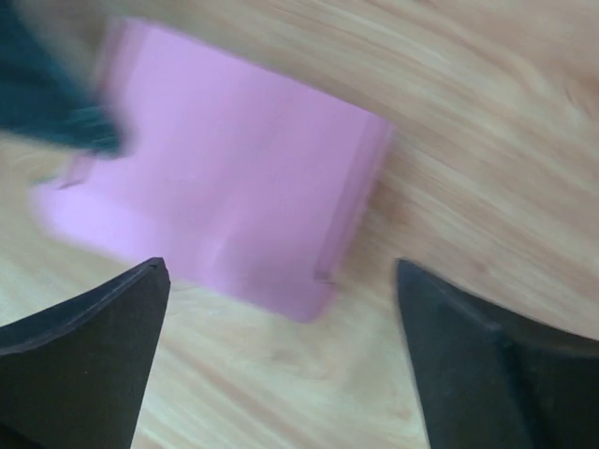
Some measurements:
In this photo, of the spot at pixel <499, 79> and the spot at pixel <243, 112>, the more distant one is the spot at pixel <499, 79>.
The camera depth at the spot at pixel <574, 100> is 8.1 inches.
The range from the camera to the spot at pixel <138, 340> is 4.7 inches.
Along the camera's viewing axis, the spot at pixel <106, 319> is 3.8 inches out.
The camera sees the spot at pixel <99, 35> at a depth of 9.2 inches.
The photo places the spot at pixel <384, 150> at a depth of 8.6 inches.
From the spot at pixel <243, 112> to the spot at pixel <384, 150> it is 3.2 inches.
